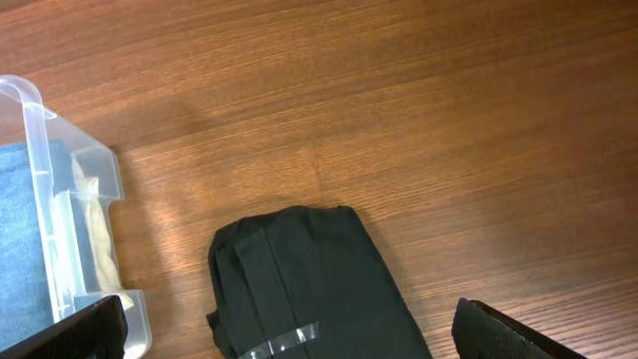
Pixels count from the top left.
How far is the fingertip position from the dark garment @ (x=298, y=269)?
roughly 224 millimetres
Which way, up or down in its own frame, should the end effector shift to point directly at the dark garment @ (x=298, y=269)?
down
